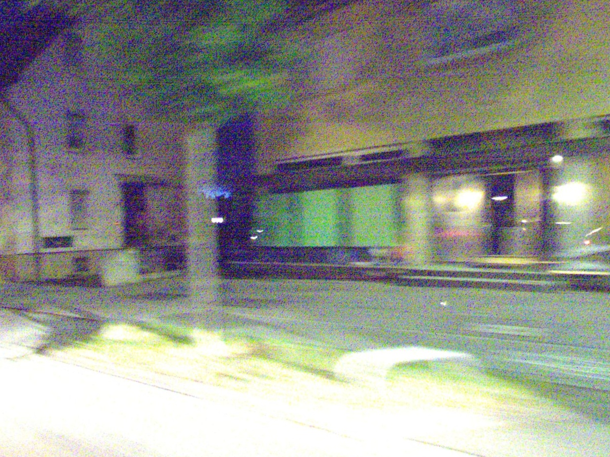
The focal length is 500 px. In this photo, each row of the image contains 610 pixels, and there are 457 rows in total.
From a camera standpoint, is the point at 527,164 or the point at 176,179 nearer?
the point at 527,164

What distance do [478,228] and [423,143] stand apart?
2455 millimetres

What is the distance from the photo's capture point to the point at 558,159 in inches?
432

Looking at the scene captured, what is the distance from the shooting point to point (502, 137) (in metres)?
11.6

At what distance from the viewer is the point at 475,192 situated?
12.9m

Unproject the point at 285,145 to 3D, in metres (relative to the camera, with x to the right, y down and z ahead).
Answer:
(-0.60, -2.30, 14.43)

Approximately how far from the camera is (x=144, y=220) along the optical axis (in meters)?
21.5

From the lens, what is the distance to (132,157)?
21.3m

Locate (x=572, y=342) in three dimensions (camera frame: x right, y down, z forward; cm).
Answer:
(309, 130, 624)

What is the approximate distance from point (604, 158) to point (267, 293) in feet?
23.8

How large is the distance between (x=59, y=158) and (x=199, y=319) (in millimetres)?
12897

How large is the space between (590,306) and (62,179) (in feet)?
56.6

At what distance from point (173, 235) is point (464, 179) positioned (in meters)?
14.3

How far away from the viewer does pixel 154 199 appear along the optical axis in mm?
22056

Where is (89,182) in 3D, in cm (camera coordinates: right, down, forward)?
(-864, -180, 1943)

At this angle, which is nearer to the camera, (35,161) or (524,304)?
(524,304)

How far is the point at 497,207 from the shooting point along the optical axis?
14.7 metres

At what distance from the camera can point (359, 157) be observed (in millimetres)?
13751

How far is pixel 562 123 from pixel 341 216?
16.6ft

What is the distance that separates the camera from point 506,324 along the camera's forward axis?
7.30 m

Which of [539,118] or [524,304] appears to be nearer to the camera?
[524,304]

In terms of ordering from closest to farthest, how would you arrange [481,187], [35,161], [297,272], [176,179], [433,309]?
[433,309] < [481,187] < [297,272] < [35,161] < [176,179]

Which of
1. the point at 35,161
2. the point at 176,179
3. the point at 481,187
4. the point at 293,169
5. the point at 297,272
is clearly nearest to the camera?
the point at 481,187
